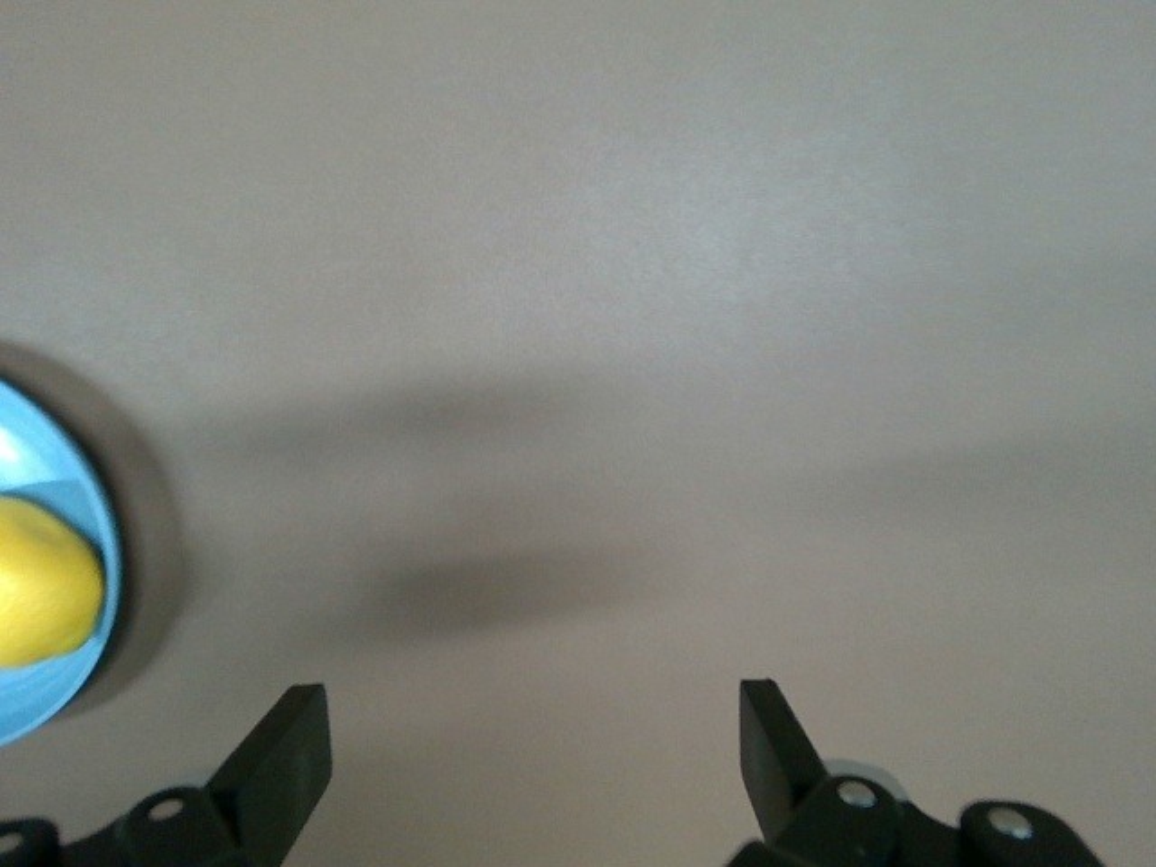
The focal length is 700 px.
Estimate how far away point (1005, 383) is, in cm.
33.5
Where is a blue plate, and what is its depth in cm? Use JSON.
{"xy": [46, 470], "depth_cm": 32.8}
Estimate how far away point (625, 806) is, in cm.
37.4
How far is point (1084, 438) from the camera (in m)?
0.339
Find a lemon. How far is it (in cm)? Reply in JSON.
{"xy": [49, 569], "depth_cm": 31.3}
